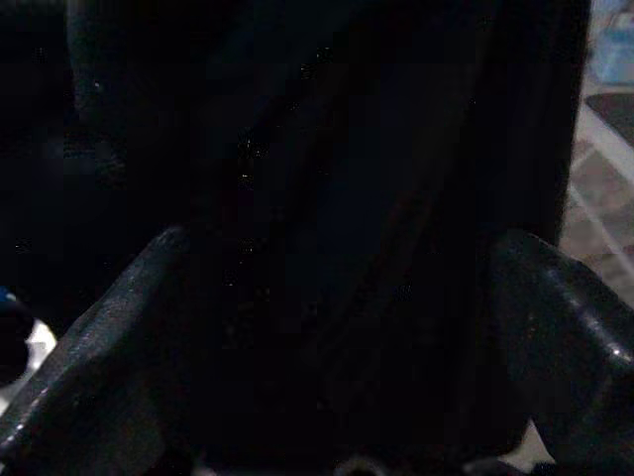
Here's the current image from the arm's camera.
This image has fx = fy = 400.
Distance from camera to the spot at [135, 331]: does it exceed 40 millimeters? yes
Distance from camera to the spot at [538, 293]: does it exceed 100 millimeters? no
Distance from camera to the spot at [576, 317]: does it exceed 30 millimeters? yes
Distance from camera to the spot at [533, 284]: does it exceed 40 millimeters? yes
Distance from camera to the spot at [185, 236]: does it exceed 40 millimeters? yes
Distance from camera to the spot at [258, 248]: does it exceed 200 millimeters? no
